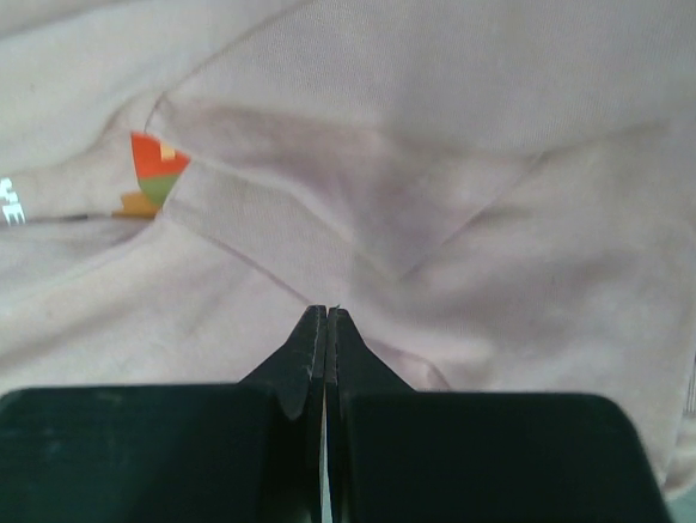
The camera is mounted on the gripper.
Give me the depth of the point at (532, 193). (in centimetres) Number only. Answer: 17.5
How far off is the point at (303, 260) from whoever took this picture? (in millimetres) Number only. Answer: 197
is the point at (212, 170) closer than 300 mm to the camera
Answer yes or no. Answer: yes
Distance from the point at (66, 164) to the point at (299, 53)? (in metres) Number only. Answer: 0.123
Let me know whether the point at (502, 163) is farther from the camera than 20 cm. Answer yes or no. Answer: no
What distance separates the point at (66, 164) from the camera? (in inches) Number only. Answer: 8.1
